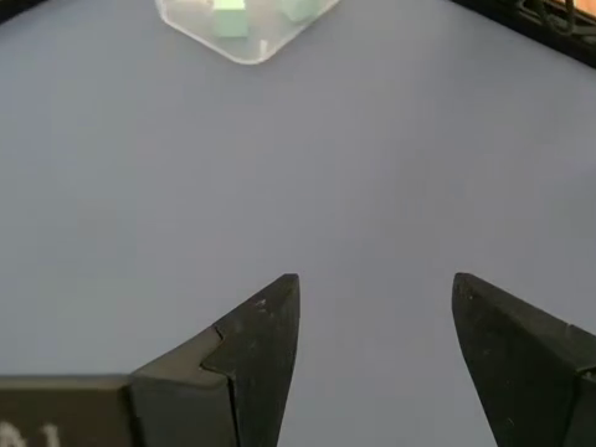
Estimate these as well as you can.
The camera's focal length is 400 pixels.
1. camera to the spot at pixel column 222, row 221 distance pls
30.2 cm, roughly.
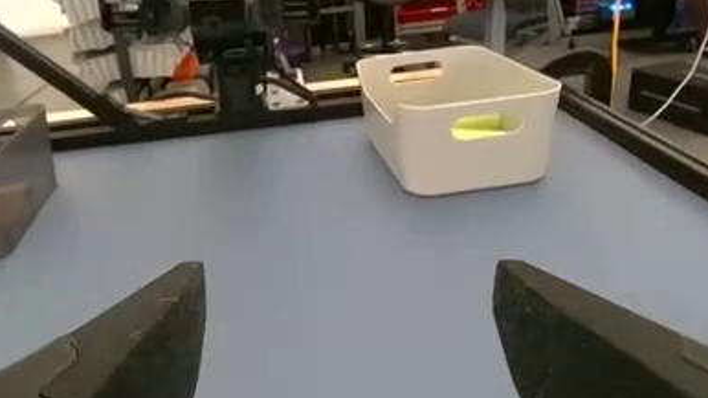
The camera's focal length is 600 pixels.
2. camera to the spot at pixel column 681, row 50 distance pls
355.7 cm, roughly.
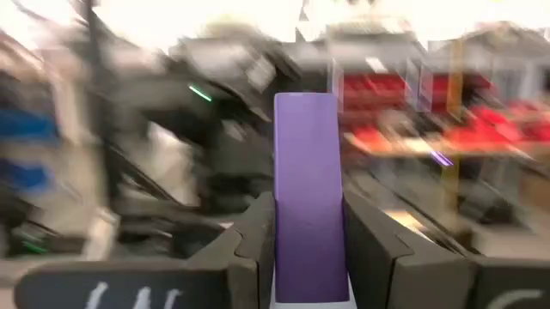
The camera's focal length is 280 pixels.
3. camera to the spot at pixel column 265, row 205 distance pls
8.9 cm, roughly.
